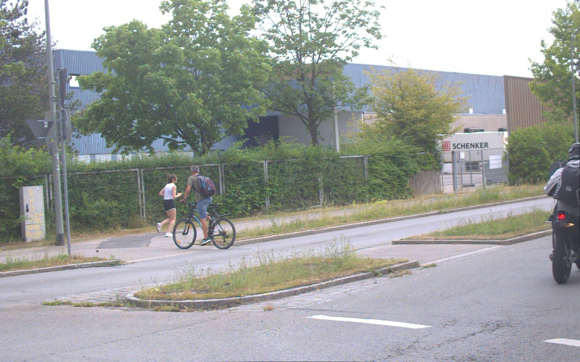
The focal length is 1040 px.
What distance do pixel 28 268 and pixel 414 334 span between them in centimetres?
1111

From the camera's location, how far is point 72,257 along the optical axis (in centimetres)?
2017

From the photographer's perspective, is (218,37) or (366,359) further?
(218,37)

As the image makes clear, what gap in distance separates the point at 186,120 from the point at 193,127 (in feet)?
3.59

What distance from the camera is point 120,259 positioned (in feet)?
66.4

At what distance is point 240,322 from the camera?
37.2 ft

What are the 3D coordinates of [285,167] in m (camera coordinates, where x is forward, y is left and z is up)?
(33.72, 0.08, 0.32)

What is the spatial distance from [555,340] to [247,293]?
515 cm

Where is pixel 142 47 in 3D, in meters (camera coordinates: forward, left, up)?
(32.16, 4.51, 4.03)

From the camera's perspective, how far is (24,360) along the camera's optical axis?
9314 millimetres

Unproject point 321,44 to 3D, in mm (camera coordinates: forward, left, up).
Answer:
(35121, -1137, 4493)

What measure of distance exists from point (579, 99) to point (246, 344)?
162ft

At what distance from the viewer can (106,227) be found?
95.8ft

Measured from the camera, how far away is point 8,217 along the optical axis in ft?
89.8

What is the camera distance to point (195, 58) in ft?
107

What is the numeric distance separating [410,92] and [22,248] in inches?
915

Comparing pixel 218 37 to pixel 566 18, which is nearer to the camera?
pixel 218 37

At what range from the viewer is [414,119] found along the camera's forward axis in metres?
41.0

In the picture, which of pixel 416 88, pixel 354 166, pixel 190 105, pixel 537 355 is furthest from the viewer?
pixel 416 88

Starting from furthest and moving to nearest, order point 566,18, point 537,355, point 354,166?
point 566,18 → point 354,166 → point 537,355

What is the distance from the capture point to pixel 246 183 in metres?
32.6

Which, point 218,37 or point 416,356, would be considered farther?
point 218,37

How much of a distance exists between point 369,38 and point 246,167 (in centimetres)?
860
